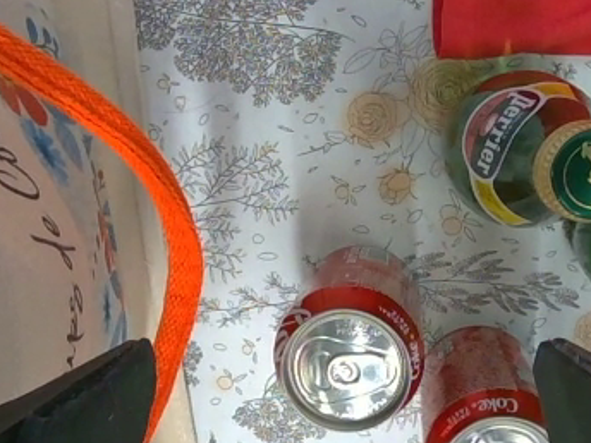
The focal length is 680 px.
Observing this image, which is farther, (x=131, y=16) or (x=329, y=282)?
(x=131, y=16)

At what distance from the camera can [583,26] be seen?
1.095 ft

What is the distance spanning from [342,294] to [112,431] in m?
0.16

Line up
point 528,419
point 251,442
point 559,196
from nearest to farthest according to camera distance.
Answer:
point 559,196 < point 528,419 < point 251,442

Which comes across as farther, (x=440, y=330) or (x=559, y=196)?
(x=440, y=330)

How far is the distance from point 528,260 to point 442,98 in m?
0.10

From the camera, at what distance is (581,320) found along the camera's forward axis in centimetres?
36.9

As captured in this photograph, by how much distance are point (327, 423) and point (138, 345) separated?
0.507 feet

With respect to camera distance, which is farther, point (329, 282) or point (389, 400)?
point (329, 282)

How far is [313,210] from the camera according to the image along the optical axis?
0.38 meters

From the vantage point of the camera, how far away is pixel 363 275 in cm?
30.3

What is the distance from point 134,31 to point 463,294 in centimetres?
23.3

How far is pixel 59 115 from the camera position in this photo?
29.1 cm

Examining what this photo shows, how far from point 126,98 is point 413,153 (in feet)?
0.53

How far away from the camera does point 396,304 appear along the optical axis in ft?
0.92

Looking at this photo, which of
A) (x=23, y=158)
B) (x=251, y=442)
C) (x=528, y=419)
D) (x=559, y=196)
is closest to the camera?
(x=559, y=196)

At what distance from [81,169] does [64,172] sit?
2.1 centimetres

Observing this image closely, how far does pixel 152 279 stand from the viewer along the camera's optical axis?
0.40m

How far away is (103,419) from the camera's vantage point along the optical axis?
0.395 feet

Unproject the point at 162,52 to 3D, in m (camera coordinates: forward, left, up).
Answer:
(0.382, 0.072, 0.093)

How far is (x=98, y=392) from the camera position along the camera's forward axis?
0.12 metres

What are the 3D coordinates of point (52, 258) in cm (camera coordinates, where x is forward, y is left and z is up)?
(21.7, 7.6, -1.2)

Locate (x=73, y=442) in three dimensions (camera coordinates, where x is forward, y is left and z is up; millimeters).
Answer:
(108, 35, -35)
